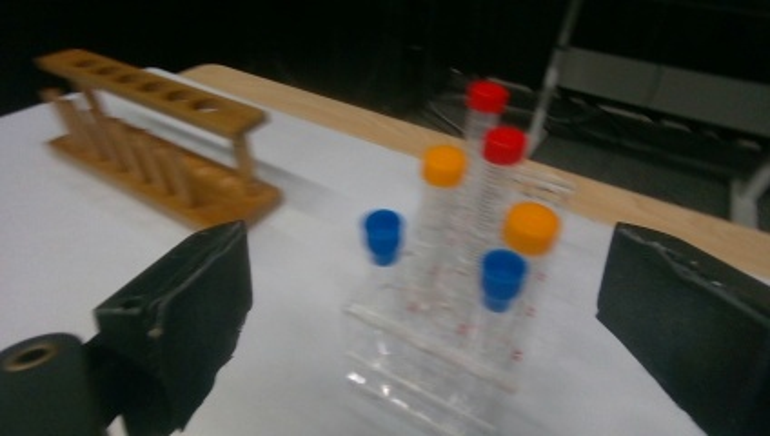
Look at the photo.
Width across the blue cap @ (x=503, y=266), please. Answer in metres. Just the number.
0.014
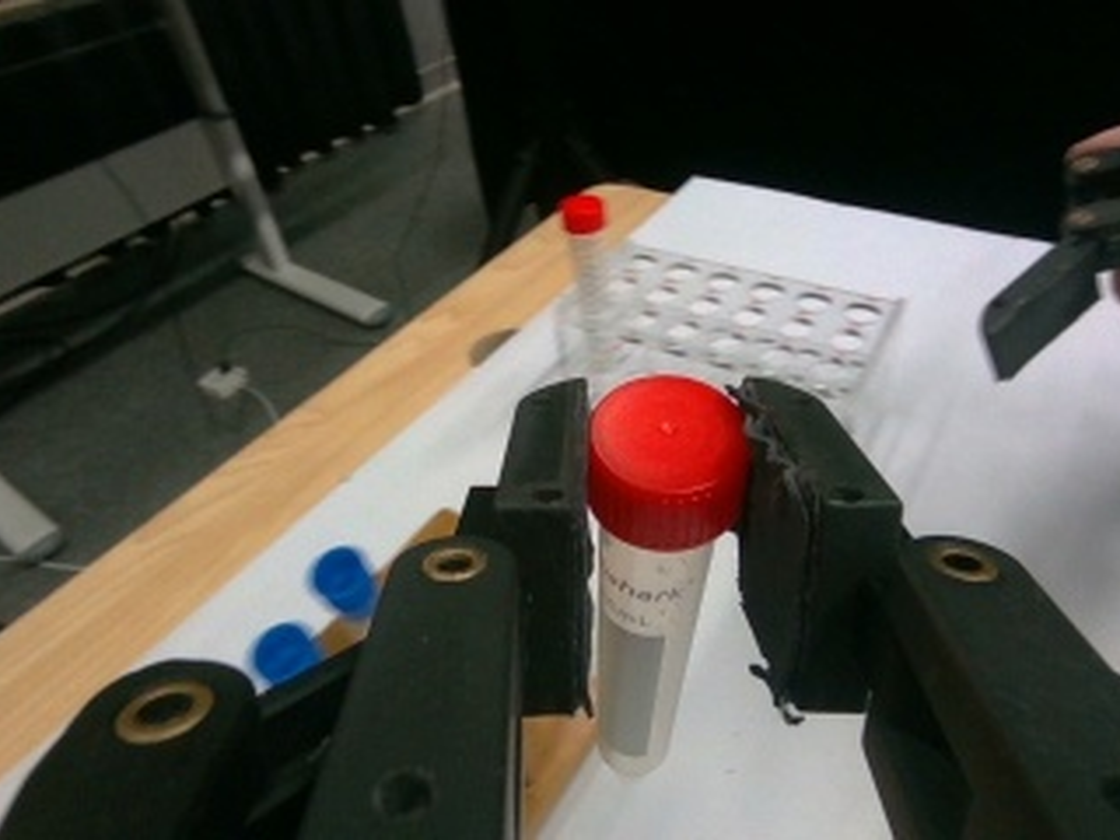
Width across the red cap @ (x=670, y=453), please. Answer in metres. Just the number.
0.018
